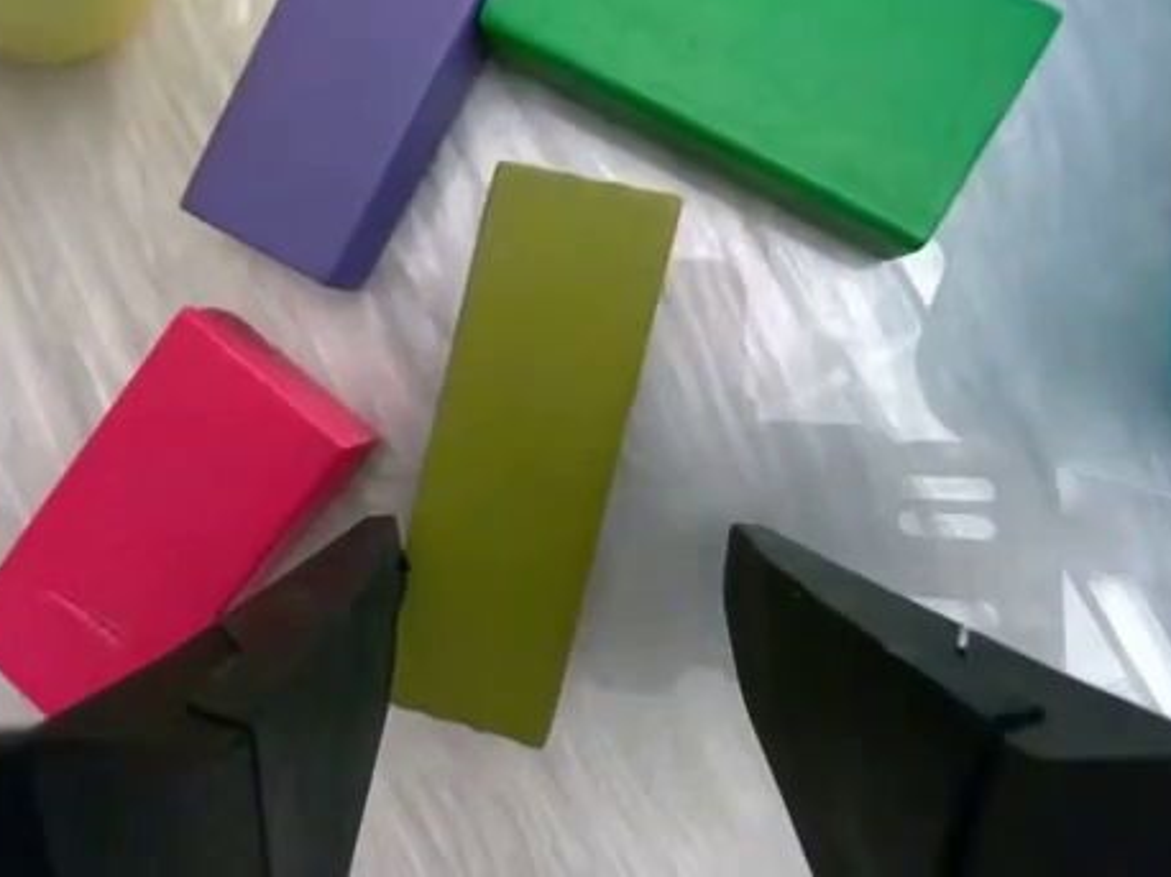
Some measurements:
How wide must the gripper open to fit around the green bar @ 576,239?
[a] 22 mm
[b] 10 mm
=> [a]
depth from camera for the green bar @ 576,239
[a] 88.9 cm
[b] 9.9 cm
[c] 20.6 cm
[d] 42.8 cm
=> [b]
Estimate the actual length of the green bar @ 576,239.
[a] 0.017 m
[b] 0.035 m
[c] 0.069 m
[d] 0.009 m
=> [c]
